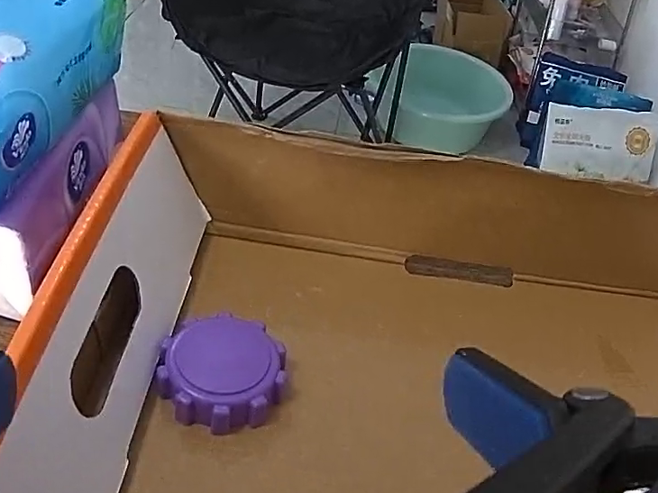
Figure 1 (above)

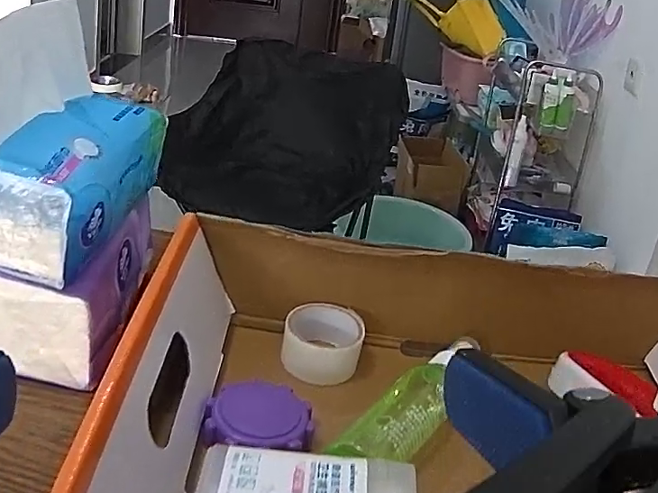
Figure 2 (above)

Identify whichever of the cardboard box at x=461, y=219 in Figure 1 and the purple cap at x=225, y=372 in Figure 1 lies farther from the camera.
The cardboard box.

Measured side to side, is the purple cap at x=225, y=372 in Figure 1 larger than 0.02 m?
Yes.

